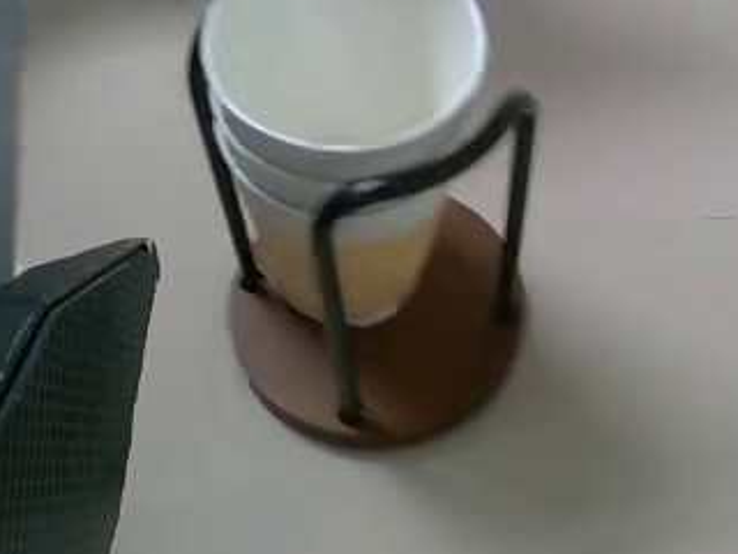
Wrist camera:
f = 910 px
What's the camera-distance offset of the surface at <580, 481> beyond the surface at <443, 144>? 7.6 centimetres.
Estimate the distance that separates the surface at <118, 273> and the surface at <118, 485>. 2.1 centimetres.
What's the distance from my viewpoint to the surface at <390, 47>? 24.1 centimetres.
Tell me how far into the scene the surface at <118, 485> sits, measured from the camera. 9.1 centimetres.
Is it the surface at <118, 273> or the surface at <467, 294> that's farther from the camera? The surface at <467, 294>.
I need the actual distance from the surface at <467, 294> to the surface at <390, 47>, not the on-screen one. 11.0 centimetres.
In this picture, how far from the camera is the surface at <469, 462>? 29.9 centimetres.
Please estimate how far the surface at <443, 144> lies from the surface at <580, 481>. 13.2 centimetres.
